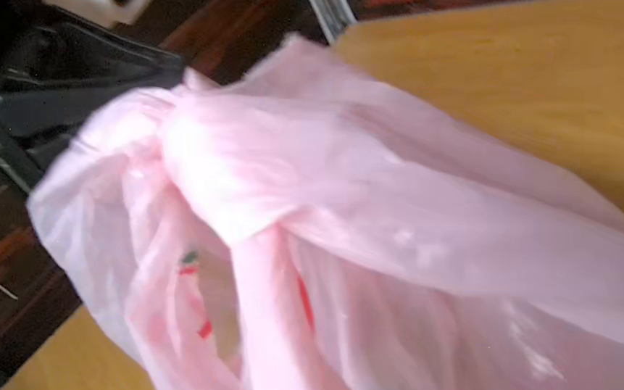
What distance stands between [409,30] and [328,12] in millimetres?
225

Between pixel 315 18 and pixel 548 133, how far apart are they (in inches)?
22.00

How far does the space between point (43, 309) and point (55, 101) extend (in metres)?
0.58

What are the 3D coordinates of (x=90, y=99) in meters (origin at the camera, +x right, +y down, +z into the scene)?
(-0.094, -0.038, 0.209)

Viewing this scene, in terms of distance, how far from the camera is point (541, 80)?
45.3 cm

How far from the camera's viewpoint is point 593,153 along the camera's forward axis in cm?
36.2

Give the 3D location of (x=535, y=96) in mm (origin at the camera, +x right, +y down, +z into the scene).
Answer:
(203, -83, 442)

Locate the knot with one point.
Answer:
(182,129)

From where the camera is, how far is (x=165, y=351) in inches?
6.40

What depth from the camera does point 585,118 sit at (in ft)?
1.28

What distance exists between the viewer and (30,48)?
0.733 ft

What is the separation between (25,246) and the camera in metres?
0.66

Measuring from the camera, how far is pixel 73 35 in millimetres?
237

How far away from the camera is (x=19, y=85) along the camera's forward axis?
0.689ft
